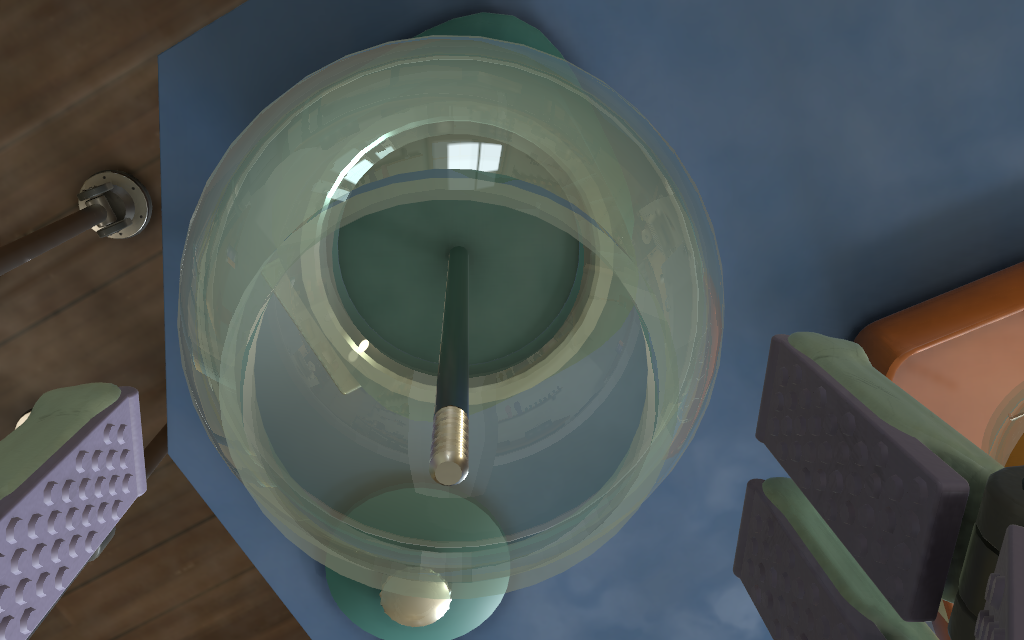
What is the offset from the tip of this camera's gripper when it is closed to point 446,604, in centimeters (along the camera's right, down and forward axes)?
(-2.1, 10.5, 24.7)

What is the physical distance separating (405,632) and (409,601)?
4.0 cm

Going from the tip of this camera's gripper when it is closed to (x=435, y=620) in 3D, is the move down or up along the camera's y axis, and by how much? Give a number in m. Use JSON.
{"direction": "down", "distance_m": 0.114}

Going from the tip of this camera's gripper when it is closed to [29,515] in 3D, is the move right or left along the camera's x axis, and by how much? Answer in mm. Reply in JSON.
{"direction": "left", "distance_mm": 49}

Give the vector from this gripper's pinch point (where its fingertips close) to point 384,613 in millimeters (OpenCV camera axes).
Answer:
(-52, 116, 267)

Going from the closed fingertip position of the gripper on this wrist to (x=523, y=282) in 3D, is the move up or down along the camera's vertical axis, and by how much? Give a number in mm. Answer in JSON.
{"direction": "up", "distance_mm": 35}

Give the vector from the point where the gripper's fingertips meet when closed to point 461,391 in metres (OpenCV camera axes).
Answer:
(0.000, -0.011, 0.019)

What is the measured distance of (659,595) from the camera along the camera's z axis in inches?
16.53

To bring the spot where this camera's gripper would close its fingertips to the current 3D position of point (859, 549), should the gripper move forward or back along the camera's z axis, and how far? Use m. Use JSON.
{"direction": "back", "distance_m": 0.026}

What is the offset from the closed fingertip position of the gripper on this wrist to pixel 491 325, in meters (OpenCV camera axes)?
(0.003, -0.022, 0.131)

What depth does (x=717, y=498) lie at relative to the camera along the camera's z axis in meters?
0.404

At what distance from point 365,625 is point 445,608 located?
0.168ft

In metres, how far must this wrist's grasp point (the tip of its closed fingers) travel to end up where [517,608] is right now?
0.315

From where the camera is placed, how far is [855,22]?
336 millimetres

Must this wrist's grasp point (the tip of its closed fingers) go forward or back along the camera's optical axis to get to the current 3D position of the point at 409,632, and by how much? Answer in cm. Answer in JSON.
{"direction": "forward", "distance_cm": 27.3}

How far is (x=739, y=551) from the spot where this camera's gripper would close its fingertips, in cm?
5.3

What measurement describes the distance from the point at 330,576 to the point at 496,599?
80 millimetres

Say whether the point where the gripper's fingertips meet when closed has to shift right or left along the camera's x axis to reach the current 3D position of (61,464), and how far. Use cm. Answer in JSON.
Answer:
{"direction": "left", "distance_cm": 4.9}

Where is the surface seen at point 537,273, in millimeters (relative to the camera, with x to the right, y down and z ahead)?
(8, -14, 254)

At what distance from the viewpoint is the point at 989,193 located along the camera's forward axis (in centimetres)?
36.2
